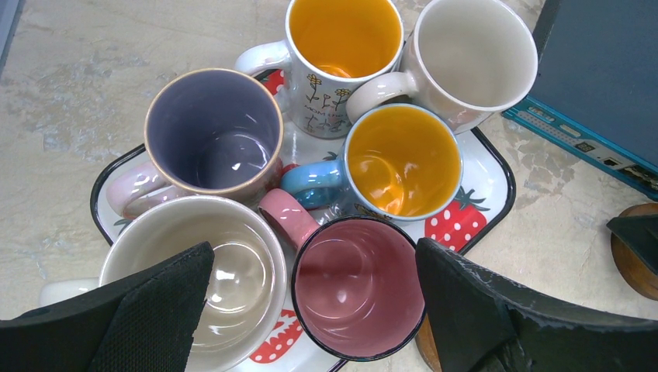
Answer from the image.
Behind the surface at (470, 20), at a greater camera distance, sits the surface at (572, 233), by 11.9 centimeters.
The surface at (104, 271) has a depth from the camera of 16.7 centimeters.
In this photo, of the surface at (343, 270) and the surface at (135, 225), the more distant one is the surface at (343, 270).
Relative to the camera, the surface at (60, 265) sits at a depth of 28.6 centimeters.
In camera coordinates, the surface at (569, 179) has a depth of 38.3 centimeters.
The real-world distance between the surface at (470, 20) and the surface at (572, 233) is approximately 26.8 centimeters.
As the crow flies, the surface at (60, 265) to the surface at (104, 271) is 17.2 centimeters.
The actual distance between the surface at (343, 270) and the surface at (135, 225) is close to 17.9 centimeters.
